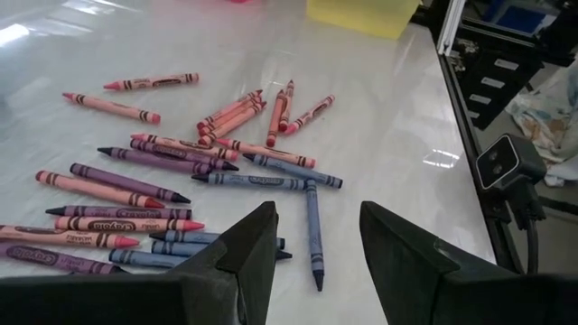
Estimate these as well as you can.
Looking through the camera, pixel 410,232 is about 7.8 cm away.
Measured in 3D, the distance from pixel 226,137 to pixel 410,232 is 22.6 cm.
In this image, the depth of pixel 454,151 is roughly 32.8 cm.
